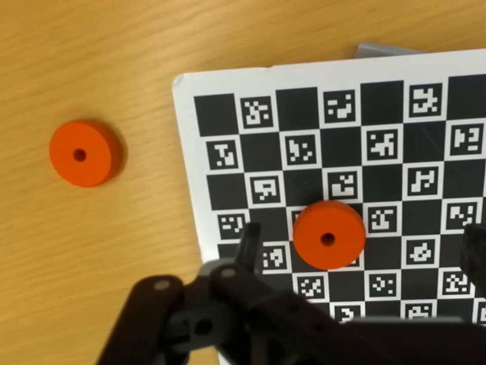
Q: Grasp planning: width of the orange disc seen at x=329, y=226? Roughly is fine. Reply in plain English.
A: Side to side, the width of the orange disc seen at x=329, y=226 is about 37 millimeters.
